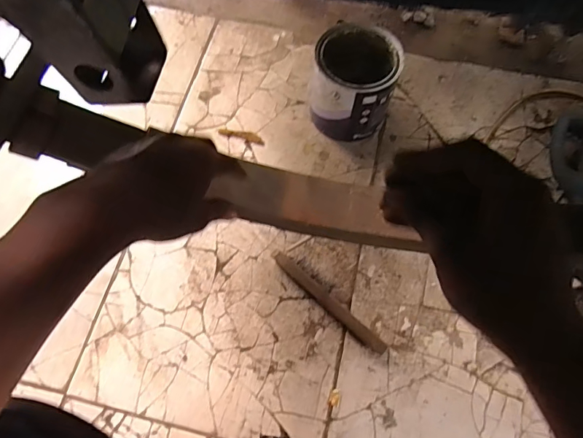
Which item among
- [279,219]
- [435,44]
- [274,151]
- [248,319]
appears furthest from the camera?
[435,44]

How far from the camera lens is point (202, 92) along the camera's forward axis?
0.86m

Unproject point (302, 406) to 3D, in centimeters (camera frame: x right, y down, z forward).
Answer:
(1.7, 28.6, 64.2)

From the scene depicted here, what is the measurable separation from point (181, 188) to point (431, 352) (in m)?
0.53

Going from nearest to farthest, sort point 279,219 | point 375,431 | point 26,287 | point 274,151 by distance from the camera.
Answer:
point 26,287 → point 279,219 → point 375,431 → point 274,151

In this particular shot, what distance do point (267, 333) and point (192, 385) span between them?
13.9 cm

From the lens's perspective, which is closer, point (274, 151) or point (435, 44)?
point (274, 151)

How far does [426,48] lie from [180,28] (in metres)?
0.53

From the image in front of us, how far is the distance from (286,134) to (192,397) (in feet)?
1.61

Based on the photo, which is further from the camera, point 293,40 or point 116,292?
point 293,40

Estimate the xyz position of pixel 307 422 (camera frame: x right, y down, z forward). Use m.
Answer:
(0.024, 0.305, 0.633)

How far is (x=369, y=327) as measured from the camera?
0.69m

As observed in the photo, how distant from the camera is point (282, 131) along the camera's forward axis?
0.82 m

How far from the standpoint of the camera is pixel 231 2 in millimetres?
930

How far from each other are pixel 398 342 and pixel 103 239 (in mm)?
541

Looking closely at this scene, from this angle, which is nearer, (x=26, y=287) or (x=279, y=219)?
(x=26, y=287)

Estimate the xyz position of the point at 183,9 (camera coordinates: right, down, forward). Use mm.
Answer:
(-241, -466, 939)

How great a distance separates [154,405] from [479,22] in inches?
38.68

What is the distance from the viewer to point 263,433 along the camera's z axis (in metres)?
0.63

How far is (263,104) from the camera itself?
0.85 meters

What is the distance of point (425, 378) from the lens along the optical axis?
0.65 meters

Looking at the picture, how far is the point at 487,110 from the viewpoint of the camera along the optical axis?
82.6 centimetres

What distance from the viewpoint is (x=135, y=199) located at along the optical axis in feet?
0.91
